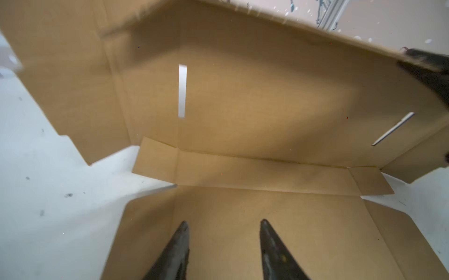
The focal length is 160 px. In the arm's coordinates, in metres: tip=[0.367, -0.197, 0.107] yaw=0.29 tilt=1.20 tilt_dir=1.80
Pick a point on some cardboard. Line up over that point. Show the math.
Cardboard: at (390, 225)
Where the gripper would land: (209, 251)
Offset right in the picture ≈ 0.249 m
Offset up in the picture ≈ 0.033 m
Picture right, in the arm's axes = (cos(yaw), sin(yaw)) = (cos(0.29), sin(0.29)) = (0.958, 0.286)
Picture up, in the arm's axes = (-sin(yaw), cos(yaw)) = (-0.286, 0.958)
Move = offset right × picture right + offset up × picture up = 0.249 × (0.958, 0.286) + 0.033 × (-0.286, 0.958) = (0.229, 0.103) m
Goal = tip + move = (0.367, -0.197) + (0.229, 0.103) = (0.596, -0.094) m
Length of the move = √(0.229² + 0.103²) = 0.251 m
Already lined up (within 0.02 m)? 0.251 ≥ 0.02, so no
